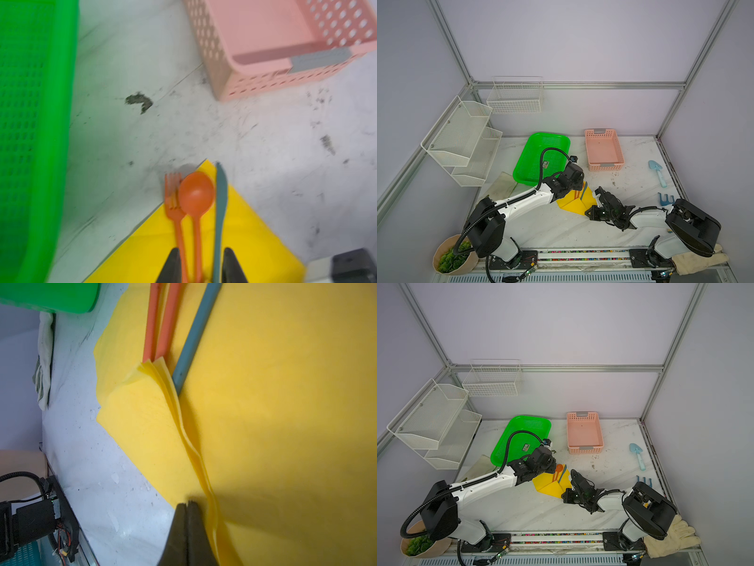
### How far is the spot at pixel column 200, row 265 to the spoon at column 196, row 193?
about 6.8 cm

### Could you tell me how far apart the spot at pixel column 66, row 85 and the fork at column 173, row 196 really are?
about 13.7 cm

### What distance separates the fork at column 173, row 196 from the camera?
about 23.1 cm

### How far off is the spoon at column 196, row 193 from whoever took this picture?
about 21.9 cm

